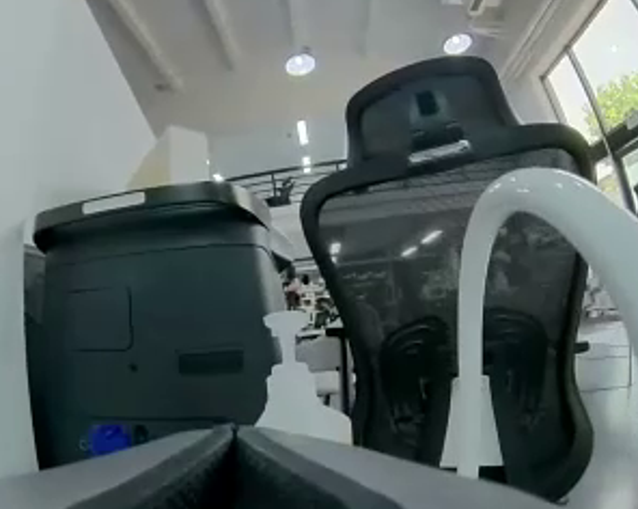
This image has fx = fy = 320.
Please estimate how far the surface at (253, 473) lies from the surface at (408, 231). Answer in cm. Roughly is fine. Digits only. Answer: 53
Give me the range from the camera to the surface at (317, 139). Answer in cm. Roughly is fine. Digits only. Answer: 632
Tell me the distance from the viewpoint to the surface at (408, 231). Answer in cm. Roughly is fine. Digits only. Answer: 58
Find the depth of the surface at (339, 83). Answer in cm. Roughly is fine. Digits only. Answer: 638
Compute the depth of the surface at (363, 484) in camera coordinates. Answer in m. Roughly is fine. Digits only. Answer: 0.07
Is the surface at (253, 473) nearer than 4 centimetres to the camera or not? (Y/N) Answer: N
